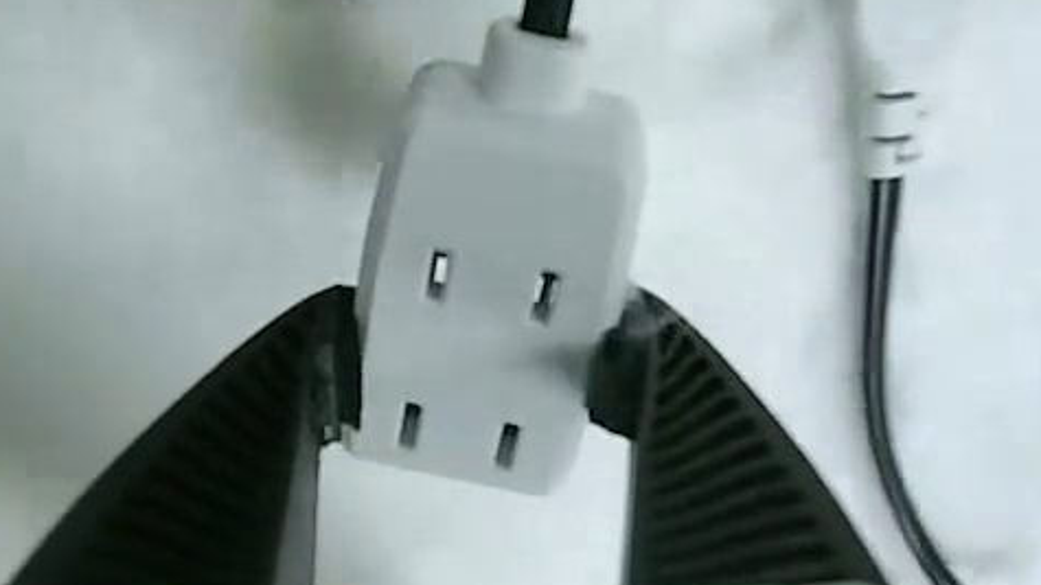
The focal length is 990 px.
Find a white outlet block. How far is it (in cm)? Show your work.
Position in the image: (496, 200)
Edge pixels: (368, 224), (629, 283)
Size in the image = sqrt((629 - 368)^2 + (283 - 224)^2) = 268 px
Actual size ≈ 3.3 cm
Depth = focal length * actual size / size in the image = 990 * 3.3 / 268 = 12.2 cm
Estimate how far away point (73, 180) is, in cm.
16.8
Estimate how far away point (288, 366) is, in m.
0.115
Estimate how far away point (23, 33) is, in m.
0.158
